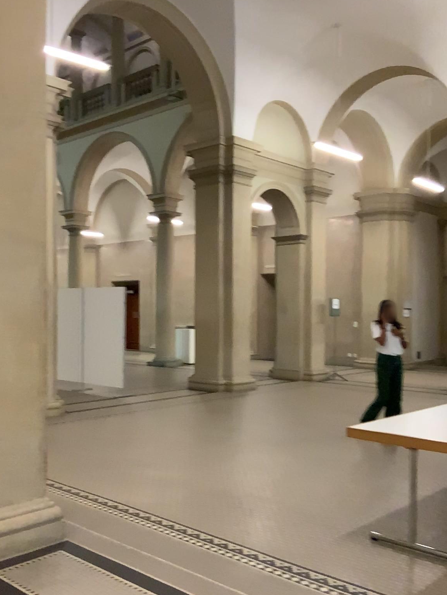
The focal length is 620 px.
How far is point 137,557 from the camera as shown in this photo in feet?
12.2

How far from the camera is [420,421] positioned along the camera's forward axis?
15.0 feet

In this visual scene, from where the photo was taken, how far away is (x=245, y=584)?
11.1 ft

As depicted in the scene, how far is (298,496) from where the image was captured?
15.8ft

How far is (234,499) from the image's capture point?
4.75 meters

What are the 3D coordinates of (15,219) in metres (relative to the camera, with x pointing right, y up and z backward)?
(-1.30, 0.49, -3.90)

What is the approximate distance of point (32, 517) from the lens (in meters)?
3.87

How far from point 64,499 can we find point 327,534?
76.2 inches

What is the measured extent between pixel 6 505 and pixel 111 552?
0.73 metres

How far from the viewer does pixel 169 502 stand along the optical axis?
15.2 ft

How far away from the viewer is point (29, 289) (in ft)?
12.9

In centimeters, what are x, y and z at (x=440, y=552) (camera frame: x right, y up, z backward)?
(134, -157, -380)

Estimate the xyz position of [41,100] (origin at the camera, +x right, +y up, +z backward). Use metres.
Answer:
(-1.18, 1.28, -4.06)

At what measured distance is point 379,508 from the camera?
15.0 feet
